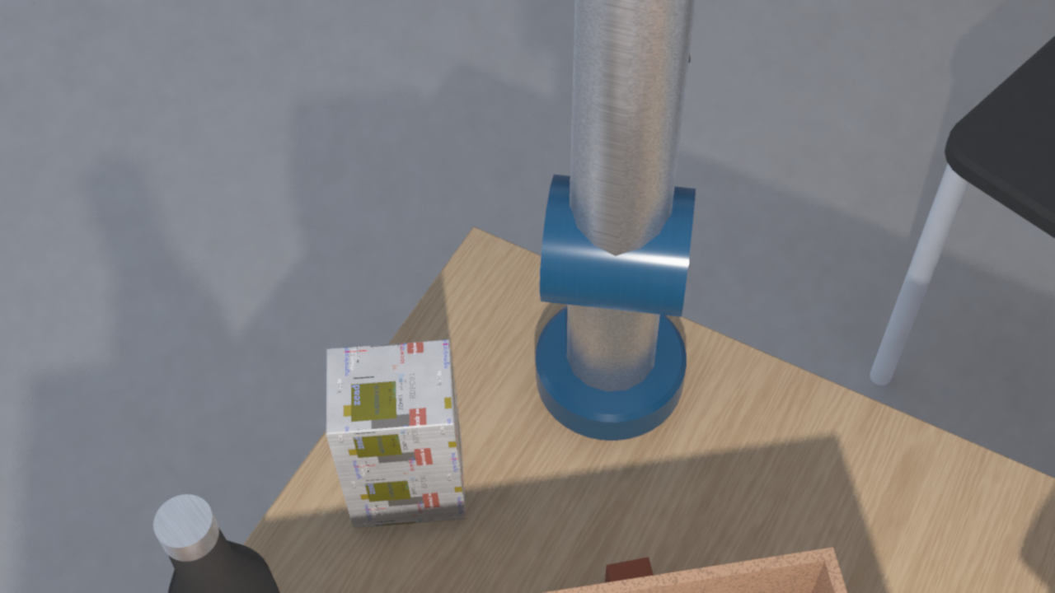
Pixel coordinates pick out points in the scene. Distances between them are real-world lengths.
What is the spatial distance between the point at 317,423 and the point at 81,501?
1.016 feet

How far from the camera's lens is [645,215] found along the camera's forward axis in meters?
0.796

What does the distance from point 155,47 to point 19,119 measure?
24.2 centimetres

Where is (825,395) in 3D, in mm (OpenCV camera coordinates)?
(221, 74, 985)

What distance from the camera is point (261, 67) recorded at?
2.110 metres

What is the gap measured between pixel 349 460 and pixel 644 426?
0.737 ft

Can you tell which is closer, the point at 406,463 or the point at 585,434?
the point at 406,463

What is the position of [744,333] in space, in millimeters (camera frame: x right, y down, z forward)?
(295, 50, 1806)

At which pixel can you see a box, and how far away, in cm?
(396,432), 82.5 cm

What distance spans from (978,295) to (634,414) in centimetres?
105.3

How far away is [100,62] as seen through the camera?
6.965 ft

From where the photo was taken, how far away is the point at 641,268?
0.821 m

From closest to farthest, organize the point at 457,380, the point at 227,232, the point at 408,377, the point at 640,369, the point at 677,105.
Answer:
the point at 677,105 < the point at 408,377 < the point at 640,369 < the point at 457,380 < the point at 227,232

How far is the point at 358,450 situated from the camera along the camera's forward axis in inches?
33.05

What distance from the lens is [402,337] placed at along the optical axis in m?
1.021

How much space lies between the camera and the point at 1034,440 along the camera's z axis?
170.5cm

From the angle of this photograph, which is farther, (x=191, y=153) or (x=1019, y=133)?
(x=191, y=153)

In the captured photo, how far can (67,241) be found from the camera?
1917 millimetres
